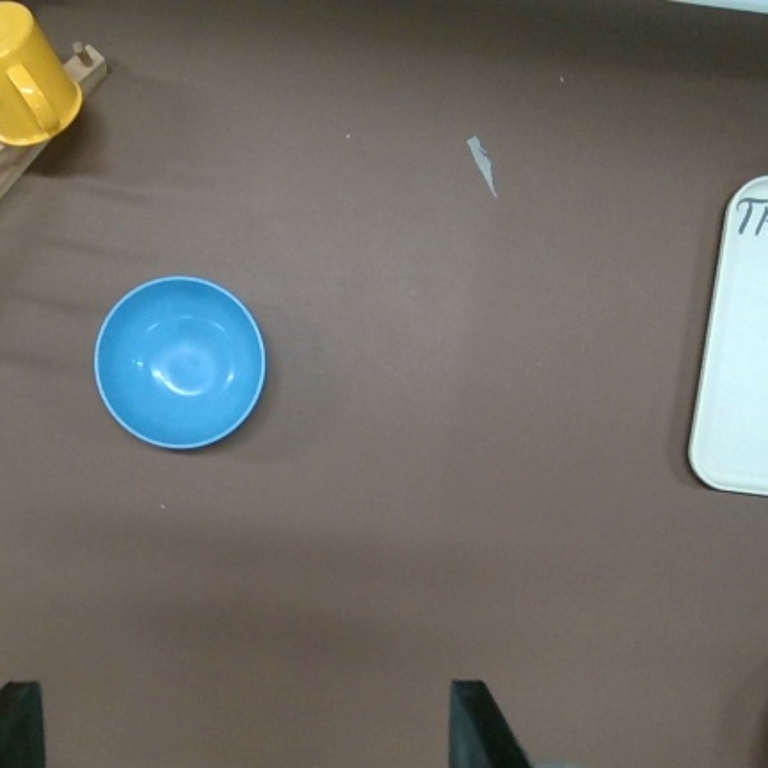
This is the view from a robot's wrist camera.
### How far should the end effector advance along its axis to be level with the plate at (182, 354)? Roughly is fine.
17in

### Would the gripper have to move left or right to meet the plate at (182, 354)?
Left

